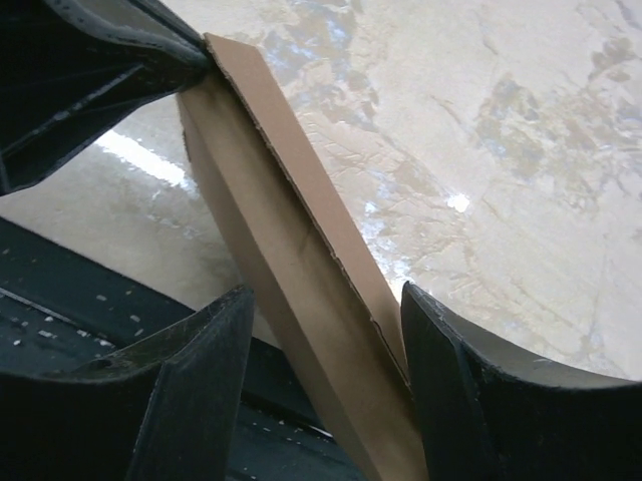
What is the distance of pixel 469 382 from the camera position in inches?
2.93

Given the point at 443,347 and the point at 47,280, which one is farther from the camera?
the point at 47,280

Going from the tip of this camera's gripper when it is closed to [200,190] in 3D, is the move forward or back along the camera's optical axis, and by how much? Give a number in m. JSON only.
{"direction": "forward", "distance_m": 0.118}

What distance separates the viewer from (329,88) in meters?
0.307

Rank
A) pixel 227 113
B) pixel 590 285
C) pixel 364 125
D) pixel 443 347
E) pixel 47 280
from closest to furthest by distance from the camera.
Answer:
pixel 443 347
pixel 227 113
pixel 47 280
pixel 364 125
pixel 590 285

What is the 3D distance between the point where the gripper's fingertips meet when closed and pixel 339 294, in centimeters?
0.9

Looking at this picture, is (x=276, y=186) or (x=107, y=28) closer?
(x=107, y=28)

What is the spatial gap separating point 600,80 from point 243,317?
424 mm

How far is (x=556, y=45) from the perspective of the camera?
14.52 inches

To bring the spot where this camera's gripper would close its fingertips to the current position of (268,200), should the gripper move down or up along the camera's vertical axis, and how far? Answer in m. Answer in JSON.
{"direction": "up", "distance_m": 0.036}

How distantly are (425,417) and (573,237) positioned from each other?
306 mm

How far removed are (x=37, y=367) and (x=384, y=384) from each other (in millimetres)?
211

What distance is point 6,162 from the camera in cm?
10.6

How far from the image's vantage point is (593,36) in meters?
0.382

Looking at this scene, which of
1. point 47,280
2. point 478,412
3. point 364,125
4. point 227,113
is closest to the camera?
point 478,412

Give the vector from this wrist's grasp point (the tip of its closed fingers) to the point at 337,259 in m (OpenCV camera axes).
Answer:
(0.005, -0.013, 0.000)

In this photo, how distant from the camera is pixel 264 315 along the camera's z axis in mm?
261

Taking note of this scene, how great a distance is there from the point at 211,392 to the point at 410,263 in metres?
0.230

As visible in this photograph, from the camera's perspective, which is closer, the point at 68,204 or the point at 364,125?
the point at 68,204

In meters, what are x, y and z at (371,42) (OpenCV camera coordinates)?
(0.035, -0.167, 0.321)

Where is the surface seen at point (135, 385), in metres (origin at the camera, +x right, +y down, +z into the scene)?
(-0.029, 0.021, 0.059)

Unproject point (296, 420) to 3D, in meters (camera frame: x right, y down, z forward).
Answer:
(-0.022, 0.119, 0.269)

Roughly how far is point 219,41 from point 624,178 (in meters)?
0.391

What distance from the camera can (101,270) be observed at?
255 millimetres

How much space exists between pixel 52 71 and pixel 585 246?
0.390 meters

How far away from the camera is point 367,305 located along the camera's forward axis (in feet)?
0.498

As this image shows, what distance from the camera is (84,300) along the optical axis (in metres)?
0.251
